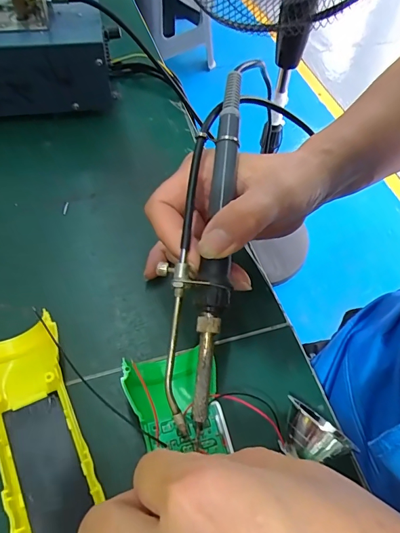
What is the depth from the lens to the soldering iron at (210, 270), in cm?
22.1
